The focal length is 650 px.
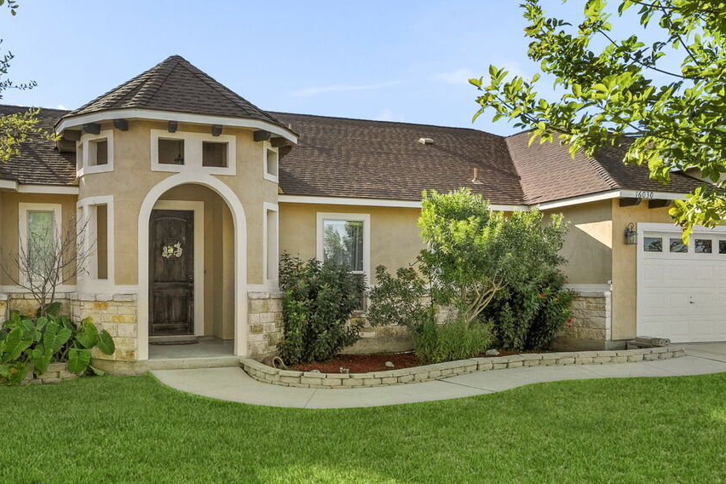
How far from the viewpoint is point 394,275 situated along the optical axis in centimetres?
1438

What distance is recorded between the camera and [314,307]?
1143 centimetres

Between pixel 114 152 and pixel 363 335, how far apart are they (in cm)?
597

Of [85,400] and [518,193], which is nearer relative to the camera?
[85,400]

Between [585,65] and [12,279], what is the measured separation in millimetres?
10495

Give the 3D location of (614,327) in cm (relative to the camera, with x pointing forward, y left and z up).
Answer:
(1412, -513, -182)

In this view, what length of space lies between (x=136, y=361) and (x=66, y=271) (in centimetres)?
268

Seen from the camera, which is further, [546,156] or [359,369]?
[546,156]

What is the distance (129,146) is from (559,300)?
8.75 m

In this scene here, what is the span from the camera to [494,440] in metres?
7.09

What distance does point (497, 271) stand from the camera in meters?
11.8

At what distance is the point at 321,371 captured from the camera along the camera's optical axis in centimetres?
1084

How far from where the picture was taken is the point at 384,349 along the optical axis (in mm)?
13338

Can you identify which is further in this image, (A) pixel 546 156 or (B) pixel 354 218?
(A) pixel 546 156

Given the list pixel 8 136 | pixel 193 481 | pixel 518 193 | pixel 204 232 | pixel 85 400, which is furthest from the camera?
pixel 518 193

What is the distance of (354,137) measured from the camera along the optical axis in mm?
17179

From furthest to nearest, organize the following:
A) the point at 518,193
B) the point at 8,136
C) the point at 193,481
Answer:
the point at 518,193, the point at 8,136, the point at 193,481

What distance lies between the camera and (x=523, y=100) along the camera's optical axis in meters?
5.64

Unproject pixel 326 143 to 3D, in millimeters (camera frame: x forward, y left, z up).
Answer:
(16386, 985, 2425)

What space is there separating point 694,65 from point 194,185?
394 inches

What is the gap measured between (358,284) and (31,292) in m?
6.14

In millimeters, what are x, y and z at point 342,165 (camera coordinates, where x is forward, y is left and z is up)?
(15375, 544, 1753)

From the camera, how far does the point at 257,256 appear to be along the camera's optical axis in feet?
38.0
